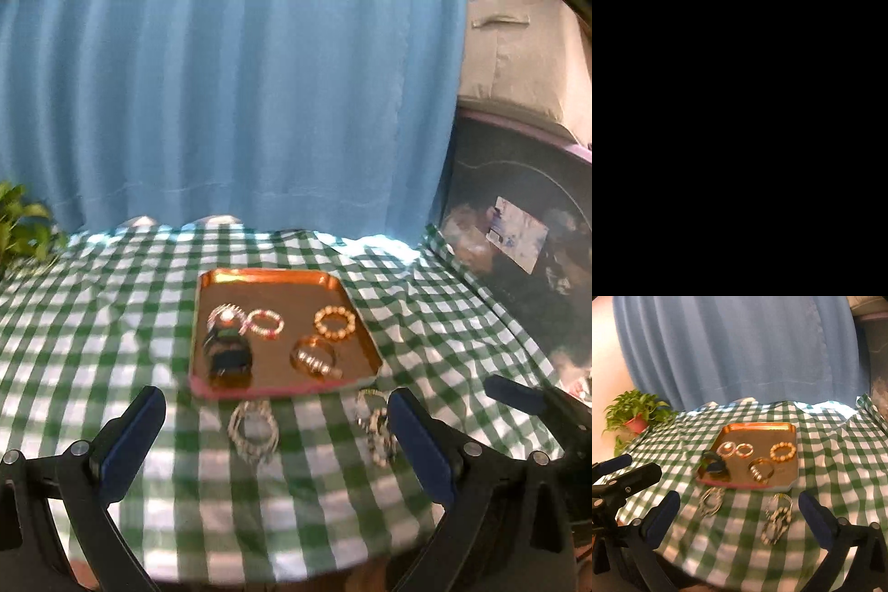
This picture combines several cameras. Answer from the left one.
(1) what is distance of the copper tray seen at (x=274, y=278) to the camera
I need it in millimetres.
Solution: 516 millimetres
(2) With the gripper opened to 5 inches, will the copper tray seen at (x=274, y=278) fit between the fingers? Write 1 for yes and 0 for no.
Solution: 0
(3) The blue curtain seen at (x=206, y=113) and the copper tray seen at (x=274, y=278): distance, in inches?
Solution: 15.3 inches
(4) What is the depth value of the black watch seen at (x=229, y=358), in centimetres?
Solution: 34.6 centimetres
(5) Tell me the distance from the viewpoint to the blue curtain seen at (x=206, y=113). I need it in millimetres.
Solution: 479 millimetres
